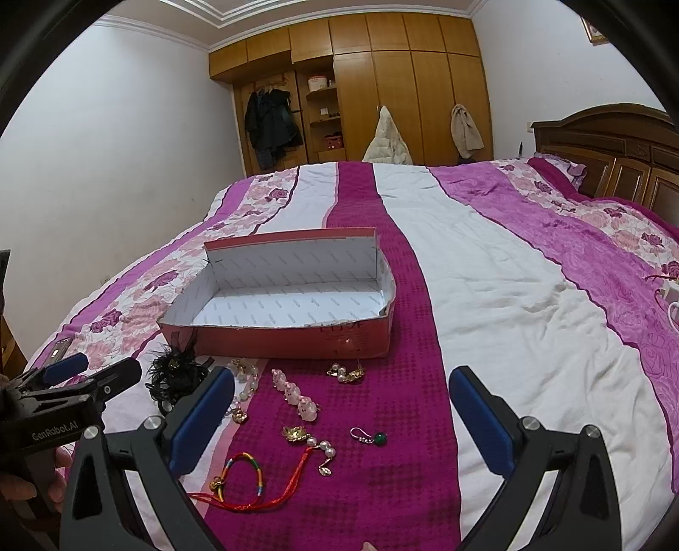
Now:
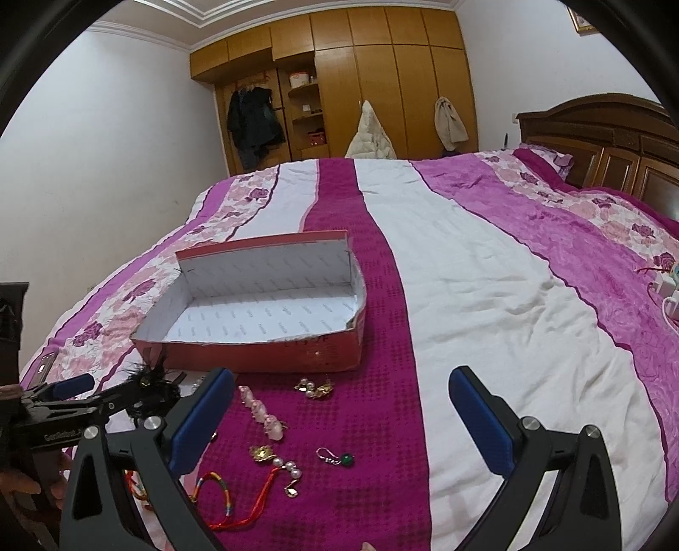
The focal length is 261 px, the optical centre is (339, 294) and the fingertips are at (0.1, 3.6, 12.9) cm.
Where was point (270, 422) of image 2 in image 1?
[305, 403]
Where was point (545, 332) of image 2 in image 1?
[558, 329]
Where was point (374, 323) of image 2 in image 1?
[400, 315]
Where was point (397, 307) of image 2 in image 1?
[422, 302]
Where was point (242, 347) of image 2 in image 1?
[276, 332]
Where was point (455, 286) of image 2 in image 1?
[474, 284]
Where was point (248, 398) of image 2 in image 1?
[281, 381]
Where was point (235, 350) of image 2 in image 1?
[268, 335]
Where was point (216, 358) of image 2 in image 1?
[247, 343]
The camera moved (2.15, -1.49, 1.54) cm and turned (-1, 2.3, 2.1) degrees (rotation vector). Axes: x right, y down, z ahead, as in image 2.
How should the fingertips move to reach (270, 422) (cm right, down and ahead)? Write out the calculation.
Same point in image 1: (305, 403)
Lens distortion: too large to triangulate
Depth by eye ≈ 18.3 cm
Right of the camera ≈ -5.4 cm
Down from the camera ≈ 10.1 cm
Offset = (right, down, depth) - fingertips = (-5.4, 10.1, 18.3) - (0.1, 3.6, 12.9) = (-5.5, 6.5, 5.4) cm
Between the fingers? no
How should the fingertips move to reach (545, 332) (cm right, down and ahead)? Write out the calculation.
Same point in image 1: (558, 329)
Lens distortion: too large to triangulate
Depth by eye ≈ 22.8 cm
Right of the camera ≈ 23.6 cm
Down from the camera ≈ 4.5 cm
Offset = (right, down, depth) - fingertips = (23.6, 4.5, 22.8) - (0.1, 3.6, 12.9) = (23.5, 0.9, 9.9) cm
Between the fingers? no
